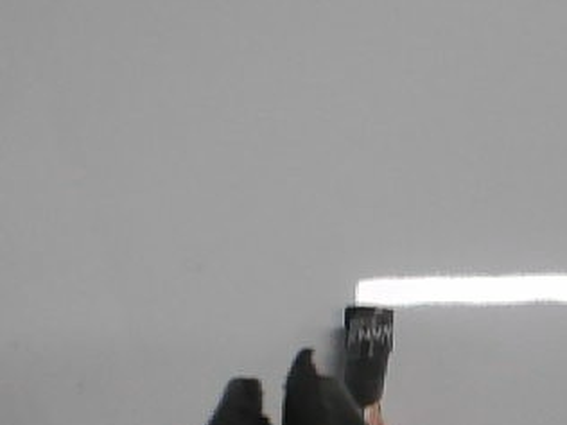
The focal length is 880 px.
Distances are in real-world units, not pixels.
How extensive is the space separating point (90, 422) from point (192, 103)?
6.20 inches

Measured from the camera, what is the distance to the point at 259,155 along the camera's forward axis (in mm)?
420

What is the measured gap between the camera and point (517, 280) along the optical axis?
1.350 feet

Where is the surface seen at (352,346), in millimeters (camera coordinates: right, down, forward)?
(30, 59, 384)

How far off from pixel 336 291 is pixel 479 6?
15.4 centimetres

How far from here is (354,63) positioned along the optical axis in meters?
0.42

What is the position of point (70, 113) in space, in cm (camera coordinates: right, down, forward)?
(-10.1, -4.7, 42.3)

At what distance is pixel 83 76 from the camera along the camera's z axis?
0.42m

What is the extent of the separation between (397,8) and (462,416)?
197 mm

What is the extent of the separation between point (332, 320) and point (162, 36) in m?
0.16

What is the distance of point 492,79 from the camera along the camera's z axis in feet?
1.39

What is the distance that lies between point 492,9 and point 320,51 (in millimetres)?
85

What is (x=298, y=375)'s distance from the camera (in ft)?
0.40

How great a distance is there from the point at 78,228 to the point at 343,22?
0.16m

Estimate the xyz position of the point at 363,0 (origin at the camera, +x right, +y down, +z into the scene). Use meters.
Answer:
(0.039, -0.102, 0.428)

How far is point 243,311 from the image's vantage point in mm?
411

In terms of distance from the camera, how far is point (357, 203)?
0.42 metres

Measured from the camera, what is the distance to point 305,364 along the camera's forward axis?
4.91 inches
